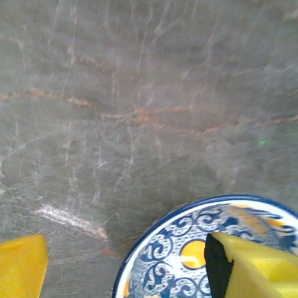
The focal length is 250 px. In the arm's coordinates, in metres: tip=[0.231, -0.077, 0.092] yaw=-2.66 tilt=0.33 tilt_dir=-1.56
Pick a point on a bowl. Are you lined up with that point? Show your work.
Bowl: pixel (169, 255)
Going straight down, the gripper lands at: (107, 185)
Gap right in the image: about 0.042 m
Gap up in the image: about -0.052 m
Image right, in the arm's axes = (cos(yaw), sin(yaw)) = (cos(-2.66), sin(-2.66)) = (-0.886, -0.463)
Image up, in the arm's axes = (-sin(yaw), cos(yaw)) = (0.463, -0.886)
Move = gap right * image right + gap up * image up = 0.042 * (-0.886, -0.463) + (-0.052) * (0.463, -0.886) = (-0.061, 0.027) m
Target = tip + move = (0.231, -0.077) + (-0.061, 0.027) = (0.170, -0.050) m
Length of the move = sqrt((-0.061)^2 + 0.027^2) = 0.067 m
Lined up (within 0.02 m)? 0.067 >= 0.02, so no
